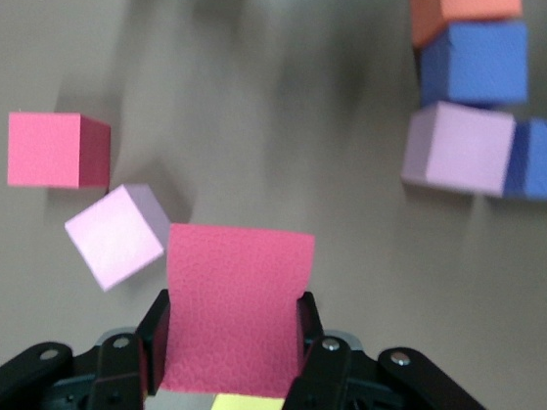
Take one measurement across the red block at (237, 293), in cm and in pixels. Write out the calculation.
True span: about 6.0 cm
Opposite edges: (233, 392), (241, 228)
Span in the image = sqrt((241 - 233)^2 + (392 - 228)^2) = 164 px
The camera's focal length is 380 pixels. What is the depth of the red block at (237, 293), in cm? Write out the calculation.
Distance from the camera = focal length * true span / span in the image = 380 * 6.0 / 164 = 13.9 cm
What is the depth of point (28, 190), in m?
0.37
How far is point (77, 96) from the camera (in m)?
0.37
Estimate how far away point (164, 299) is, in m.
0.15
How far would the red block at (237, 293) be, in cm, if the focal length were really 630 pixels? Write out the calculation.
Distance from the camera = focal length * true span / span in the image = 630 * 6.0 / 164 = 23.0 cm
